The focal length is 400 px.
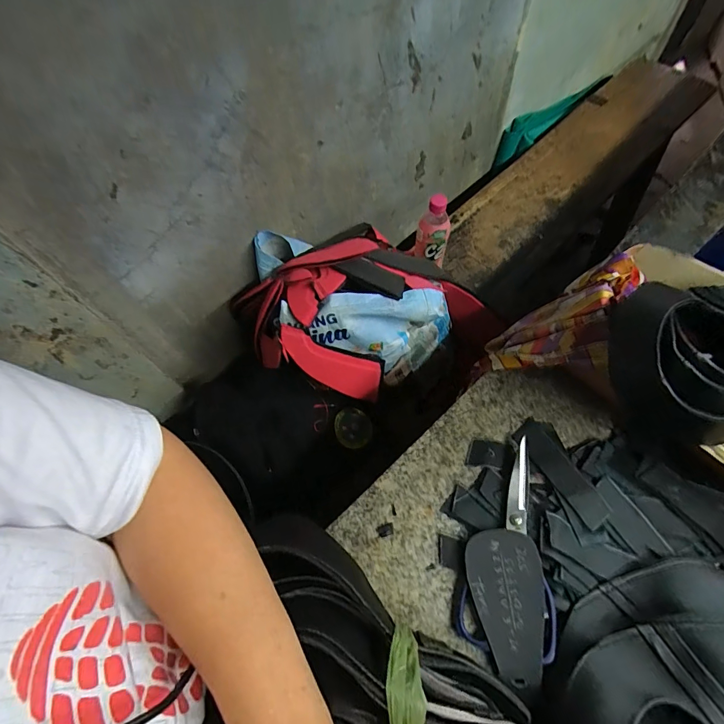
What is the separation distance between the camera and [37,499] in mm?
206

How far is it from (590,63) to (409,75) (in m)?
0.858

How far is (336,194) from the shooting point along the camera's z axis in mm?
786

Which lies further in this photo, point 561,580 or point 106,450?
point 561,580

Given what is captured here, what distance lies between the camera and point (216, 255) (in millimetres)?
671

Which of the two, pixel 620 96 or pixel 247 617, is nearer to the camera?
pixel 247 617

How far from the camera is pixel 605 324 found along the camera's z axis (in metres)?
0.385

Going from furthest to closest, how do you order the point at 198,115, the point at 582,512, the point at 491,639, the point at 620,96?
the point at 620,96, the point at 198,115, the point at 582,512, the point at 491,639

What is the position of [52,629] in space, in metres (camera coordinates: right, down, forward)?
(-0.150, 0.130, 0.194)

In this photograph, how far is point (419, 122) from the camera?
0.818 m

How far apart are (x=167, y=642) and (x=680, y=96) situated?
1.609 m

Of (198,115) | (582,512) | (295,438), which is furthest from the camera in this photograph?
(295,438)

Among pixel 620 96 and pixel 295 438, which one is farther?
pixel 620 96

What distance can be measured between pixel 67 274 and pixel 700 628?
29.85 inches

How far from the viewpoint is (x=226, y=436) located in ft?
2.083

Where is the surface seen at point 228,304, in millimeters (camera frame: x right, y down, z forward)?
(-253, -110, 760)

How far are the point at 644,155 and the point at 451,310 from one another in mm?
733

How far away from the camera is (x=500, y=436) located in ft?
1.410

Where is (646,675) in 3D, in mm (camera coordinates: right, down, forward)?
(214, 236, 301)

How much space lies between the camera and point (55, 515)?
217mm

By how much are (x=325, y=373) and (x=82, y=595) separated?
435 mm

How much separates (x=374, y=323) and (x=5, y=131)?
0.463 metres

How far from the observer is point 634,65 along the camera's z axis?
3.787ft
